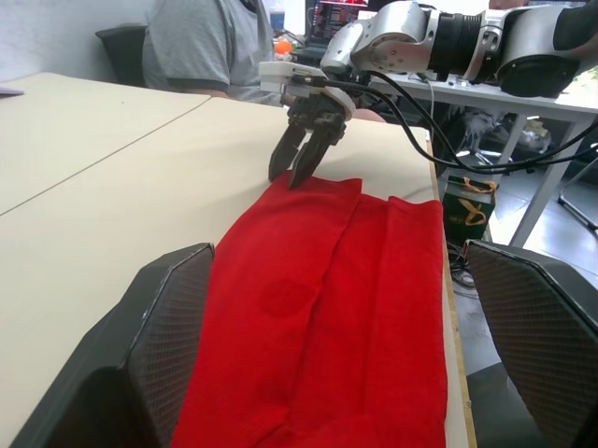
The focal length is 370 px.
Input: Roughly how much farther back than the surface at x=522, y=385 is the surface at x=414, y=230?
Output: 26.5 cm.
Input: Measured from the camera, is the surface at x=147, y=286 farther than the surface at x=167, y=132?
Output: No.
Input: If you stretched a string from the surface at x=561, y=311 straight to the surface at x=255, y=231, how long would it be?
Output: 26.8 cm.
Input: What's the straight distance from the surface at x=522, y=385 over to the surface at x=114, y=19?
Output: 102.7 cm.
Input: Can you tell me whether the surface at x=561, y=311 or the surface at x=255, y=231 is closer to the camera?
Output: The surface at x=561, y=311.
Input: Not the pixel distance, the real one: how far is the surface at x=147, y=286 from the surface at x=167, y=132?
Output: 51.5 cm.
